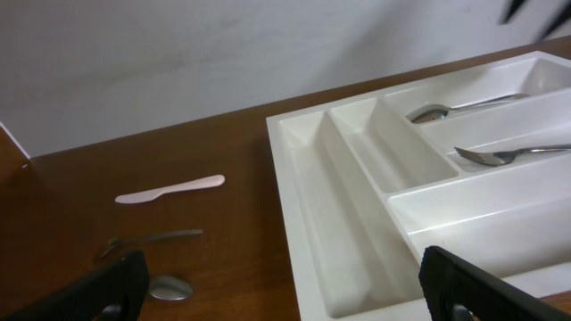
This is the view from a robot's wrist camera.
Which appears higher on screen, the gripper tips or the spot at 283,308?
the gripper tips
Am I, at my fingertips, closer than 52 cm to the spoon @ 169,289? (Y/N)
Y
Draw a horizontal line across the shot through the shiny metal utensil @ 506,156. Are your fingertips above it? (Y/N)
N
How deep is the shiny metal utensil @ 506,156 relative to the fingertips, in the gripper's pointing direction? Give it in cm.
approx. 24 cm
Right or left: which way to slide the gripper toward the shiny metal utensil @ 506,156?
right
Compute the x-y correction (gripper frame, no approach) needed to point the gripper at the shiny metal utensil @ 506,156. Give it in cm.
right by 26 cm; down by 7 cm
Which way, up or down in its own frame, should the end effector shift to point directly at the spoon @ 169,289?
down
